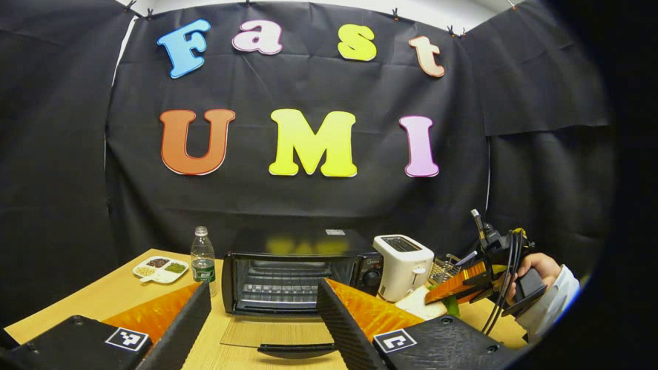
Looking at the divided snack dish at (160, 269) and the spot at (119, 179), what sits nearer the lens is the divided snack dish at (160, 269).
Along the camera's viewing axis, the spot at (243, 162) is 83.3 cm out.
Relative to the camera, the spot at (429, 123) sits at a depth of 95.5 cm.
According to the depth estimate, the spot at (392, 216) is 95.5 cm from the camera.
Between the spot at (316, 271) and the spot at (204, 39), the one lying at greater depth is the spot at (204, 39).
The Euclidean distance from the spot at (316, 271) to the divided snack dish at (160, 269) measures 46.1 cm.
